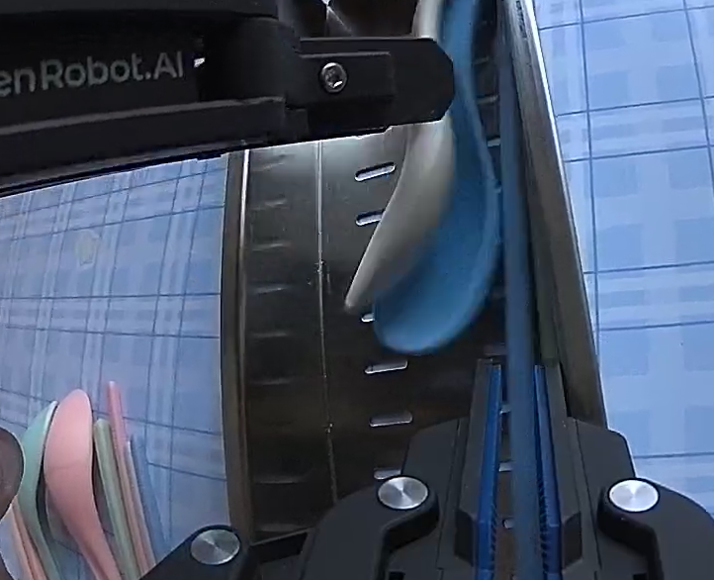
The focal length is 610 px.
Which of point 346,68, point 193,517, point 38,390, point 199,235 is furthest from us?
point 38,390

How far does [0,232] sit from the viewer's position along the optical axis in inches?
13.46

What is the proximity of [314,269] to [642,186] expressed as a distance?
0.104 meters

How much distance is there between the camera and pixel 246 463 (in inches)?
6.08

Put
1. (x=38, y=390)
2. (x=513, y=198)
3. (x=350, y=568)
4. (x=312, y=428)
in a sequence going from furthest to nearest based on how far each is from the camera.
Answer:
(x=38, y=390), (x=312, y=428), (x=513, y=198), (x=350, y=568)

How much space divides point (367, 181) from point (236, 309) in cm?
6.5

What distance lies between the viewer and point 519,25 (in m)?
0.139

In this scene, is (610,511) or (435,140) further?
(435,140)

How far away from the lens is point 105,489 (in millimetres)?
229

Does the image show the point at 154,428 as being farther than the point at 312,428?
Yes

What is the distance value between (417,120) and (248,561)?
9.3 centimetres

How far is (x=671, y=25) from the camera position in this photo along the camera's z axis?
6.23 inches

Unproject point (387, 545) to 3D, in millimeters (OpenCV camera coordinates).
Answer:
(2, 34, 76)

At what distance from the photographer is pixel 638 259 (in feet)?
0.493

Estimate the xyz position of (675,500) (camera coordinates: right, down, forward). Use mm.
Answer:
(41, 30, 71)

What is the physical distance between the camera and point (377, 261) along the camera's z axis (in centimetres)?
14.8

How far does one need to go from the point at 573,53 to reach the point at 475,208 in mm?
72

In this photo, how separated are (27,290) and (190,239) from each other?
0.137m

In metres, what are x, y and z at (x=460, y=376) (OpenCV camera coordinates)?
(0.028, 0.024, 0.167)

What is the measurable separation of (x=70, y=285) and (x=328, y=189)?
0.157m

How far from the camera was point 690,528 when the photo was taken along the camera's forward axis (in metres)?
0.065

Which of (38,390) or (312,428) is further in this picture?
(38,390)

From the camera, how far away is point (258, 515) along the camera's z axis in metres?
0.153
